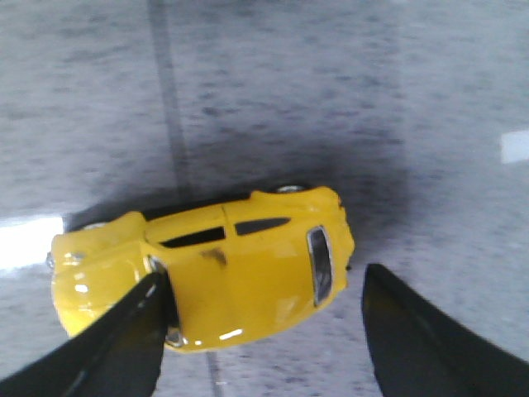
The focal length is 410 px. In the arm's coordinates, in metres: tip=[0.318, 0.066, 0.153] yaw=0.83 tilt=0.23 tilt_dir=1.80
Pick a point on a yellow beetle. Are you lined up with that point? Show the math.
Yellow beetle: pixel (207, 268)
Where the gripper would land: (272, 300)
Error right in the picture ≈ -0.018 m
Error up in the picture ≈ 0.011 m
Picture right, in the arm's axes = (cos(yaw), sin(yaw)) = (cos(0.83), sin(0.83)) = (0.675, 0.738)
Picture up, in the arm's axes = (-sin(yaw), cos(yaw)) = (-0.738, 0.675)
Move = error right × picture right + error up × picture up = -0.018 × (0.675, 0.738) + 0.011 × (-0.738, 0.675) = (-0.020, -0.006) m
Target = tip + move = (0.318, 0.066) + (-0.020, -0.006) = (0.298, 0.060) m
Length of the move = √((-0.020)² + (-0.006)²) = 0.021 m
Lined up (within 0.02 m)? 0.021 ≥ 0.02, so no
